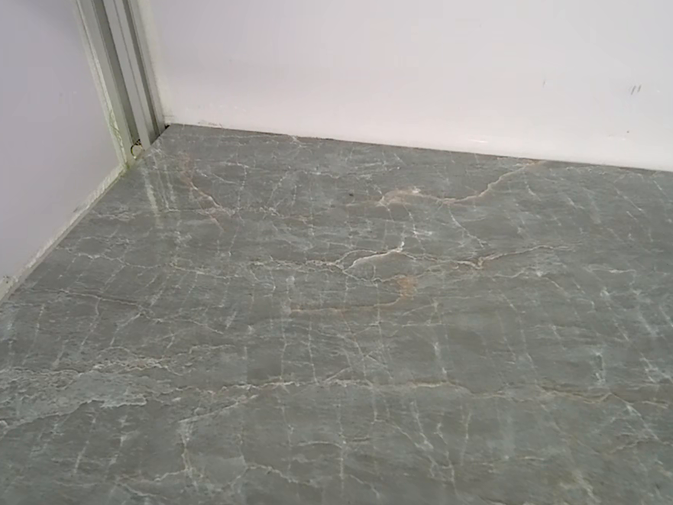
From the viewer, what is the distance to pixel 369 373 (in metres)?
0.247

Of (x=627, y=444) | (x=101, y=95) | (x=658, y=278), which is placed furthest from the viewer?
(x=101, y=95)

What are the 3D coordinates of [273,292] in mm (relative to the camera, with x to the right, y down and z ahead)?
(-35, 23, 292)

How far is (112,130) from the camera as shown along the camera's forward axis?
452mm

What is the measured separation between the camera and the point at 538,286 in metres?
0.294

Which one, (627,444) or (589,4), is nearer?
(627,444)

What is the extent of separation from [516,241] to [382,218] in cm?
8.5

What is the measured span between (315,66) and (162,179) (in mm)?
149

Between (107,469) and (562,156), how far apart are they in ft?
1.229

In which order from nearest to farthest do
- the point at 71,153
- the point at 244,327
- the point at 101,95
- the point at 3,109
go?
the point at 244,327 < the point at 3,109 < the point at 71,153 < the point at 101,95

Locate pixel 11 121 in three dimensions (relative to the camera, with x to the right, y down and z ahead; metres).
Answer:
(-0.214, -0.079, 0.350)

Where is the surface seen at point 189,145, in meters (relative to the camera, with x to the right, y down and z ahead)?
(-0.118, -0.078, 0.428)

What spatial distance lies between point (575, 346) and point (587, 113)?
218 mm

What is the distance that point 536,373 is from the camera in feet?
0.807

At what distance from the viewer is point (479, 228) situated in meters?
0.338

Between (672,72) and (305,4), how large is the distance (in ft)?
0.879

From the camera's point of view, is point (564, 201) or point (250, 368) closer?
point (250, 368)

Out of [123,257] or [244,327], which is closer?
[244,327]

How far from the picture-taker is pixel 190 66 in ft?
1.503

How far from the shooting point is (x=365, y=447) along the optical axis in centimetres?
21.6

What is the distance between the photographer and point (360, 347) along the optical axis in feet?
0.852

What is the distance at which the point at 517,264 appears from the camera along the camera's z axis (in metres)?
0.309

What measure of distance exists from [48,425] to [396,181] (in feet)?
0.866
